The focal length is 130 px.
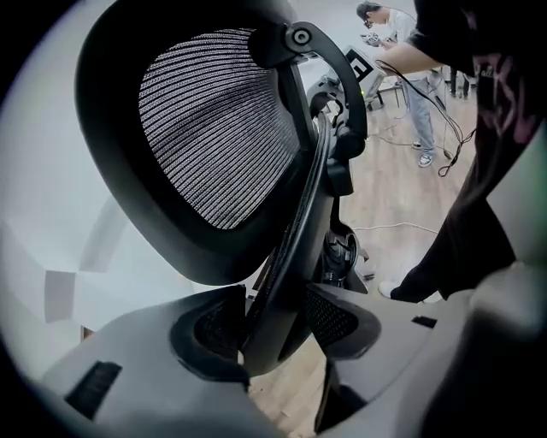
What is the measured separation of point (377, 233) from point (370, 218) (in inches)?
6.00

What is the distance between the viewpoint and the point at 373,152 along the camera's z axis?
1307mm

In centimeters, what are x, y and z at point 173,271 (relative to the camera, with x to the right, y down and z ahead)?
(-77.2, 40.4, 79.4)

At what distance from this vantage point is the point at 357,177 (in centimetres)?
128.1

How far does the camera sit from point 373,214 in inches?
38.76

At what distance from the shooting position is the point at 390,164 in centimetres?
108.0

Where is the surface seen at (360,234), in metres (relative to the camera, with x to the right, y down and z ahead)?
(0.728, 0.137, 0.973)

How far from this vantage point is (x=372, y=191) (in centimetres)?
109.1

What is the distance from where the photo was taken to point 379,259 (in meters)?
0.781

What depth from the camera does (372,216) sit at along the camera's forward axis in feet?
3.226

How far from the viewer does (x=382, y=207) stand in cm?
95.4

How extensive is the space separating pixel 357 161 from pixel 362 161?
0.068 m

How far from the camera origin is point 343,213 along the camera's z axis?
1.180 m

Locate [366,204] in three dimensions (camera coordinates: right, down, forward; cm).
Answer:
(87.2, -13.9, 107.2)
